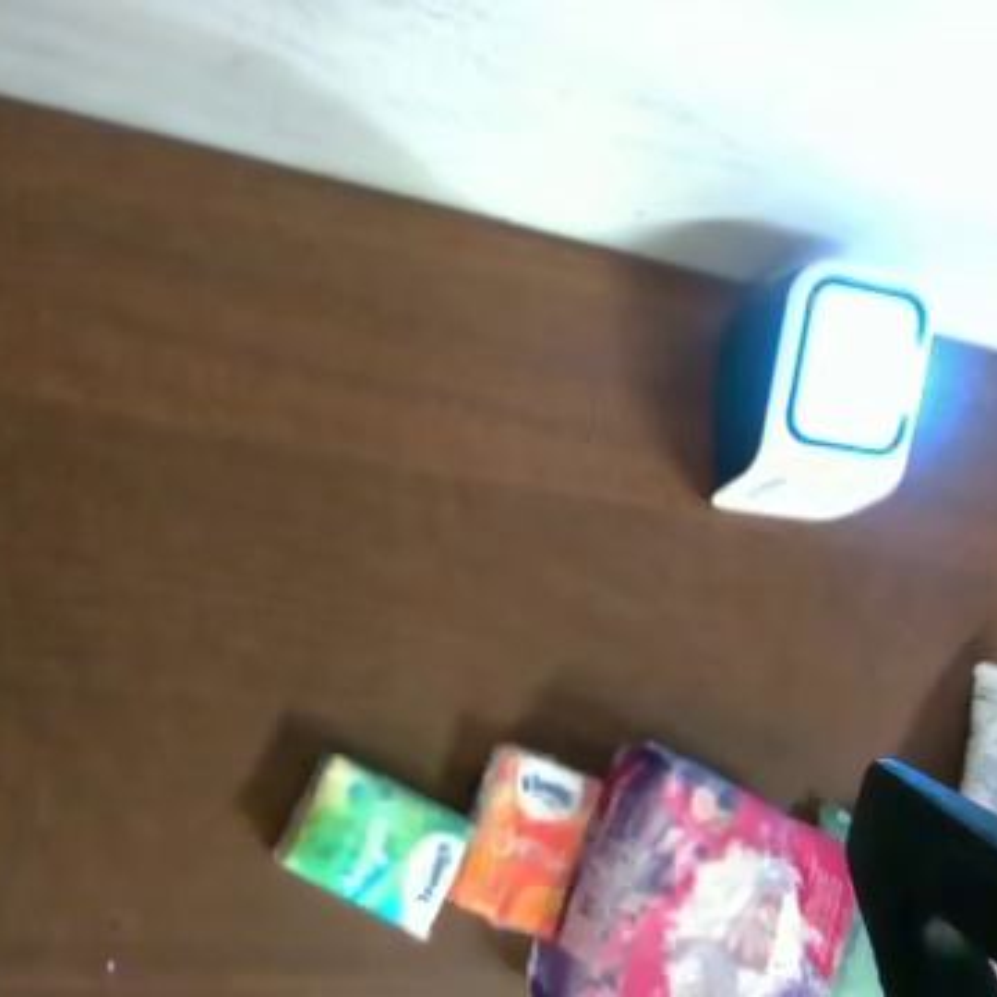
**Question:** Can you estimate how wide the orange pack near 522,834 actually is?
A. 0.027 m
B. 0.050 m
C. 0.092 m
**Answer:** B

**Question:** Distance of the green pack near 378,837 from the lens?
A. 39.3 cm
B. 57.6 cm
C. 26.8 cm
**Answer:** A

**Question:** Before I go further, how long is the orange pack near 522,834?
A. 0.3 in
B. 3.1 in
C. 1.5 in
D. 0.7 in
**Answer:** B

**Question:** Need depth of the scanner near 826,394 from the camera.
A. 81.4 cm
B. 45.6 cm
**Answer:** B

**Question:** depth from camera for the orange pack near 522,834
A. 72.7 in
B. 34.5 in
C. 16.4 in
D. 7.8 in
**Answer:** C

